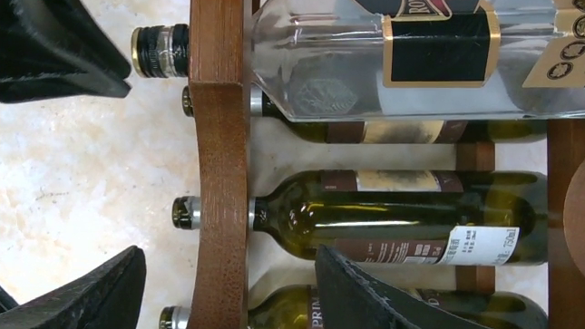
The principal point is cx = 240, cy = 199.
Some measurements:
Question: In cm, how far is the bottle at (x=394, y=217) from the fingertips along x, y and z, given camera axes x right, y down, z forward? Positive values mean it lies in that axis's positive direction from the fingertips.
Answer: 11.5, -0.8, 13.4

